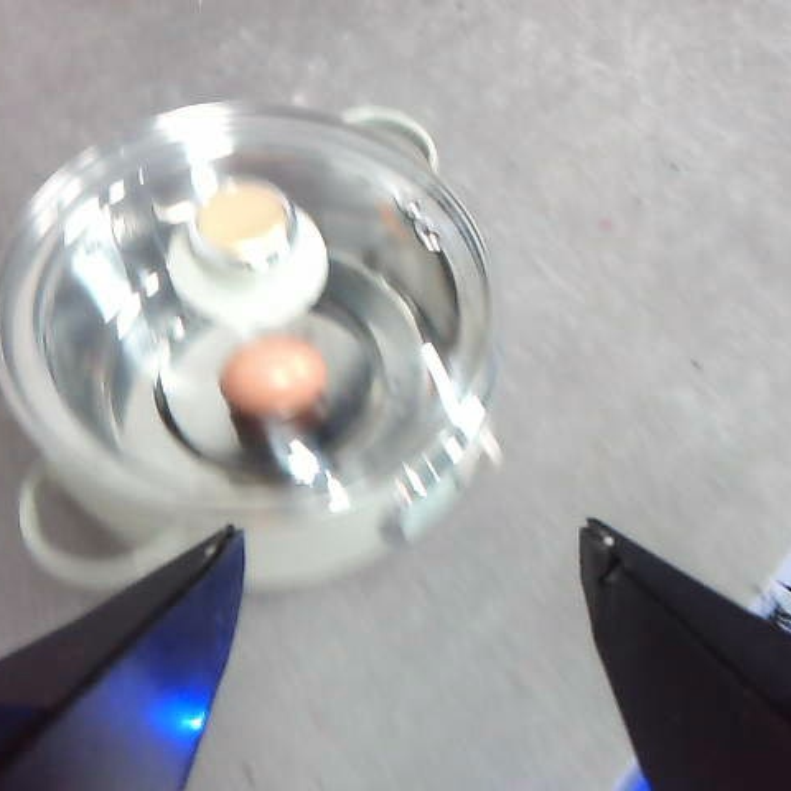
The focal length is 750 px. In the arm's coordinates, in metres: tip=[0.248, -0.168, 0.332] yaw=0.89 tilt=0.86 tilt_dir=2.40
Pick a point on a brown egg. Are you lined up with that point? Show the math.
Brown egg: pixel (274, 376)
Where the gripper would land, going straight down: (375, 725)
Offset right in the image ≈ -0.047 m
Offset up in the image ≈ 0.117 m
Image right, in the arm's axes = (cos(yaw), sin(yaw)) = (cos(0.89), sin(0.89)) = (0.629, 0.777)
Image up, in the arm's axes = (-sin(yaw), cos(yaw)) = (-0.777, 0.629)
Move = offset right × image right + offset up × image up = -0.047 × (0.629, 0.777) + 0.117 × (-0.777, 0.629) = (-0.120, 0.037) m
Goal = tip + move = (0.248, -0.168) + (-0.120, 0.037) = (0.128, -0.131) m
Length of the move = √((-0.120)² + 0.037²) = 0.126 m
Lined up (within 0.02 m)? 0.126 ≥ 0.02, so no
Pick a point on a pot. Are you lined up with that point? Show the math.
Pot: pixel (246, 330)
Where the gripper would land, going straight down: (375, 725)
Offset right in the image ≈ -0.062 m
Offset up in the image ≈ 0.143 m
Image right, in the arm's axes = (cos(yaw), sin(yaw)) = (cos(0.89), sin(0.89)) = (0.629, 0.777)
Image up, in the arm's axes = (-sin(yaw), cos(yaw)) = (-0.777, 0.629)
Move = offset right × image right + offset up × image up = -0.062 × (0.629, 0.777) + 0.143 × (-0.777, 0.629) = (-0.150, 0.042) m
Goal = tip + move = (0.248, -0.168) + (-0.150, 0.042) = (0.098, -0.126) m
Length of the move = √((-0.150)² + 0.042²) = 0.156 m
Lined up (within 0.02 m)? 0.156 ≥ 0.02, so no
